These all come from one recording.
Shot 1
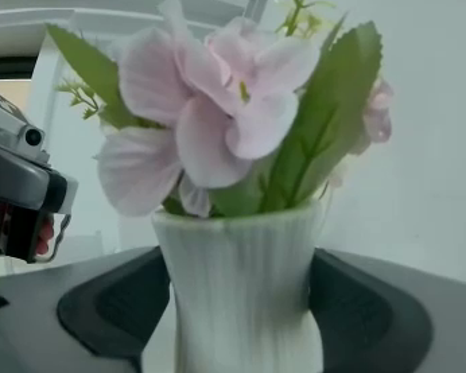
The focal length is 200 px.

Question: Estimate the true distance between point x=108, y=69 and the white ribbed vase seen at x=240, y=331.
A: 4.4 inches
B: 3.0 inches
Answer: A

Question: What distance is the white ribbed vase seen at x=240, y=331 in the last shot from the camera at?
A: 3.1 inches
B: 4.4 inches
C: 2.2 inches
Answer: A

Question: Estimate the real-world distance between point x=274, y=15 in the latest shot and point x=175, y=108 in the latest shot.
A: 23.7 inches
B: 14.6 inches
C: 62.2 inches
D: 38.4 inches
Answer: D

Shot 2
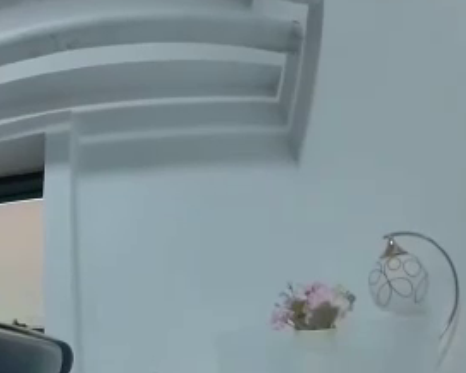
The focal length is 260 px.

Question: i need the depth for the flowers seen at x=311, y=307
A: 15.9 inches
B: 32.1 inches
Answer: A

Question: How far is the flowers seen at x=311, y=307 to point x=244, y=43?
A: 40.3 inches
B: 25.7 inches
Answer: A

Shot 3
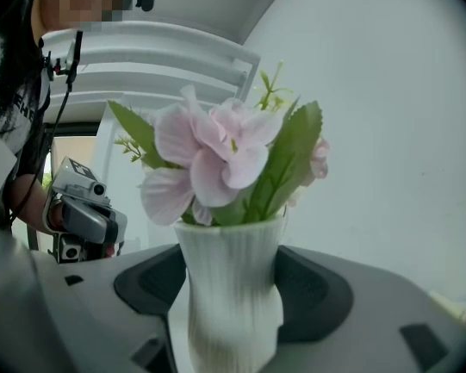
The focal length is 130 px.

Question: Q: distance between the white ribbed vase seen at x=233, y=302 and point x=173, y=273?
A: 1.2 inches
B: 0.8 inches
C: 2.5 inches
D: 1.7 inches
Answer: D

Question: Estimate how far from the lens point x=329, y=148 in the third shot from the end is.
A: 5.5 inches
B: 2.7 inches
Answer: B

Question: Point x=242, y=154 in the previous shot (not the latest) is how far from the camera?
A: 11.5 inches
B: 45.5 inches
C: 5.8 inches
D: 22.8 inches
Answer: B

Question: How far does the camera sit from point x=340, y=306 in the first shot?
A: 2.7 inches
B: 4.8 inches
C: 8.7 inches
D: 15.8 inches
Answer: A

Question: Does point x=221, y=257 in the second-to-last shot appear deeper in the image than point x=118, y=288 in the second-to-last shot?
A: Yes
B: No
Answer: A

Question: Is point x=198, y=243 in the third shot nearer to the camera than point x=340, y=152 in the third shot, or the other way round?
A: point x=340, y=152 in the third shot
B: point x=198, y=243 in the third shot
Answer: B

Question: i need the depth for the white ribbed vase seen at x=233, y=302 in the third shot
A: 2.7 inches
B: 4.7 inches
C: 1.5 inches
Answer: A

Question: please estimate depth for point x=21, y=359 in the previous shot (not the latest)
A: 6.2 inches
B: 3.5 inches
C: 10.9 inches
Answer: B

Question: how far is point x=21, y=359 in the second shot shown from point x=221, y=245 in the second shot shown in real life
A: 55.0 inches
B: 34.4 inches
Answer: B

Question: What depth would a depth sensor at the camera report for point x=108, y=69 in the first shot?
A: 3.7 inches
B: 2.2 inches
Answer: B

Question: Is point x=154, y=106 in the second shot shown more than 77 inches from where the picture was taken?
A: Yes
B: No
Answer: B

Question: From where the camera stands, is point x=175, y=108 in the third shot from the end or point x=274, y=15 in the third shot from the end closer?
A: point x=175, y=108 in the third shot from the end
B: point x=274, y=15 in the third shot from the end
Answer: A

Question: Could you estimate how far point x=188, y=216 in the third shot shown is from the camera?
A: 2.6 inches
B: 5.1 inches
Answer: A

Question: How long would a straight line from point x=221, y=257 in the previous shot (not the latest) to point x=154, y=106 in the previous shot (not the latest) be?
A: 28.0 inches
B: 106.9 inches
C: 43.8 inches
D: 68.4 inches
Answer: A

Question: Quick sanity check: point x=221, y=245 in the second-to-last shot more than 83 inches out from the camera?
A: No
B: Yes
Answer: A

